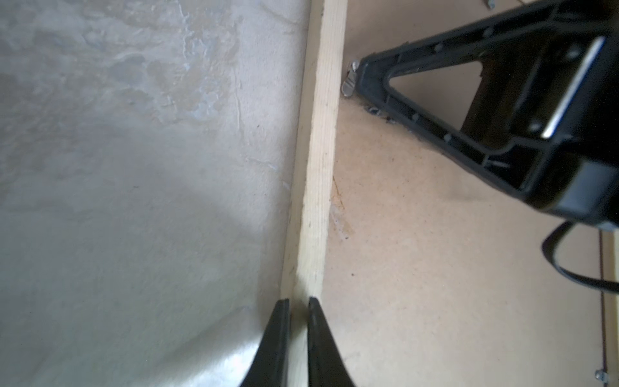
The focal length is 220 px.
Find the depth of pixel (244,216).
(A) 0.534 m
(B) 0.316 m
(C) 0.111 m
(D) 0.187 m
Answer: C
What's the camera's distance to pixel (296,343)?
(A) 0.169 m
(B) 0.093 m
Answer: B
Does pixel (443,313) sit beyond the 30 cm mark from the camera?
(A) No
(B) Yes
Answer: A
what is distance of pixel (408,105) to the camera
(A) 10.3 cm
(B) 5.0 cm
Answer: A
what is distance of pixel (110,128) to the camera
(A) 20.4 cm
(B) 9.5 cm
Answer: B
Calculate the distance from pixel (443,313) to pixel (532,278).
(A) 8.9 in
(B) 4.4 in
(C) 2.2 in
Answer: B
